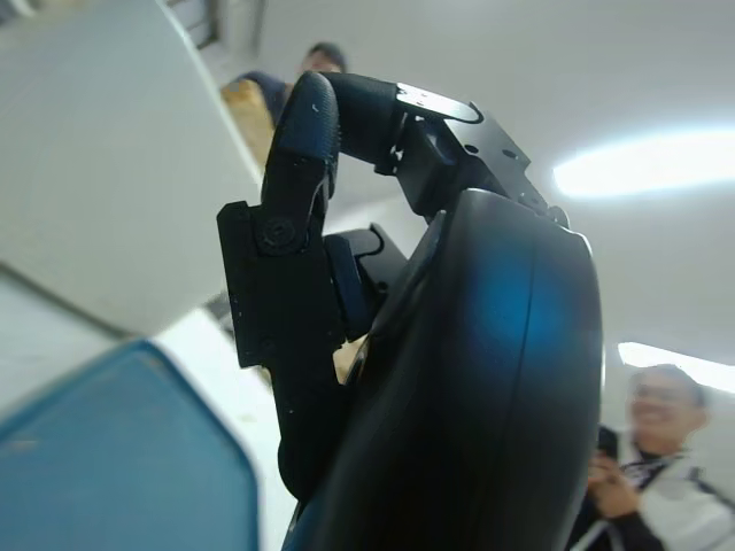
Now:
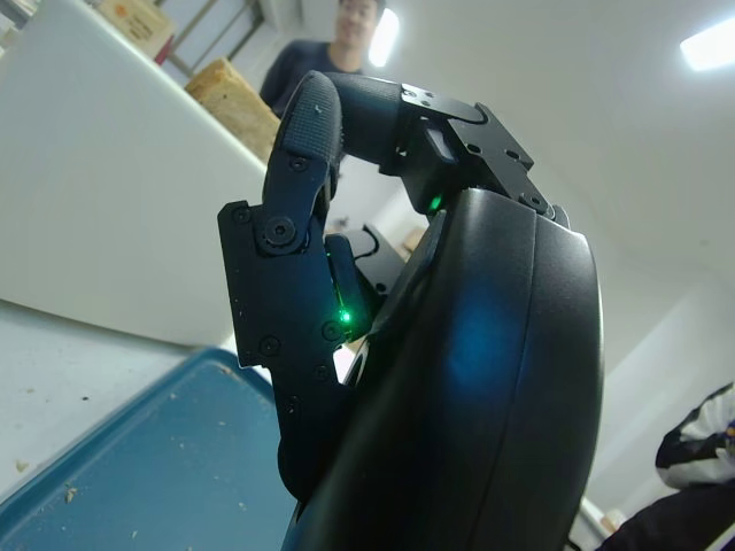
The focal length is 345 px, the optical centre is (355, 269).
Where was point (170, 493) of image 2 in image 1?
[102, 469]
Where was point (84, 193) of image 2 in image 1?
[83, 145]
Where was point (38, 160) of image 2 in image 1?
[54, 99]
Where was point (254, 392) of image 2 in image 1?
[175, 390]
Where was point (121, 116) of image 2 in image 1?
[150, 88]
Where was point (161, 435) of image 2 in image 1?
[91, 411]
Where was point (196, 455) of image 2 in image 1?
[125, 438]
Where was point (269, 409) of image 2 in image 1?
[188, 409]
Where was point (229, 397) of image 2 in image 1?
[152, 390]
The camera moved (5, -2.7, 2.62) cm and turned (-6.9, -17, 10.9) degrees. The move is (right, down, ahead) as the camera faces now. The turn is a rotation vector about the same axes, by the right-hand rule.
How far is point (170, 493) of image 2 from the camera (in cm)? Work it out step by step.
In image 1: (102, 469)
Lens distortion: small
Without the rotation = (102, 469) rotated by (6.9, 17, -10.9) degrees = (273, 422)
Parallax in x = 273 - 170 = 103 px
Pixels from centre = 273 - 355 = -82 px
Depth = (focal length * move right - pixels from centre * move ahead) / parallax = (345 * 5 - (-82) * 2.62) / 103 = (1725 - (-214.84)) / 103 = 1939.84 / 103 = 18.8 cm
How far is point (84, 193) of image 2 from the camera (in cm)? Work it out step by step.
In image 1: (83, 145)
Lens distortion: small
Without the rotation = (83, 145) rotated by (6.9, 17, -10.9) degrees = (195, 160)
Parallax in x = 195 - 84 = 111 px
Pixels from centre = 195 - 355 = -160 px
Depth = (focal length * move right - pixels from centre * move ahead) / parallax = (345 * 5 - (-160) * 2.62) / 111 = (1725 - (-419.2)) / 111 = 2144.2 / 111 = 19.3 cm
